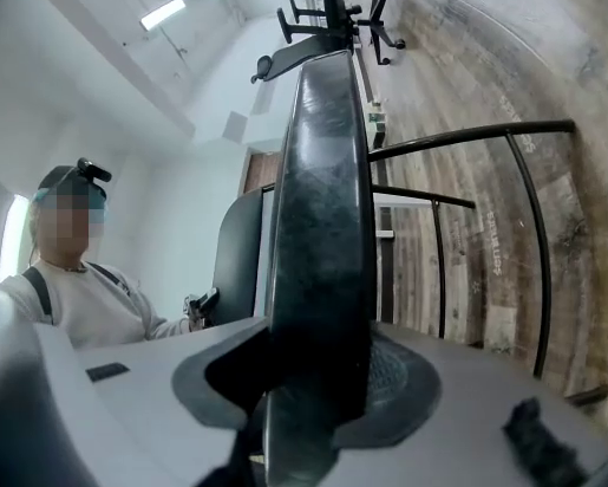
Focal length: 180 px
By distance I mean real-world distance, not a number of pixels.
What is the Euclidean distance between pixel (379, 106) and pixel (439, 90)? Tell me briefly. roughly 3.8 feet
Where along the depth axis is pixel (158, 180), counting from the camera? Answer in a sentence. The depth is 6.9 feet.
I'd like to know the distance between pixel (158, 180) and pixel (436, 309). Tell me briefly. Estimated: 10.8 feet.
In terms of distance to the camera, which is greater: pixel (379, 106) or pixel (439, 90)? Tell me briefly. Probably pixel (379, 106).
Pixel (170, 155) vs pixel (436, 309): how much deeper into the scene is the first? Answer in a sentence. I'd say 4.4 feet.
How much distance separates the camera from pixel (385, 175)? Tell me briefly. Looks like 5.0 feet.
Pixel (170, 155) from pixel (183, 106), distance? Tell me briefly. ~4.5 feet
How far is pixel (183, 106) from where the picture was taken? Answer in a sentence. The depth is 7.9 feet.
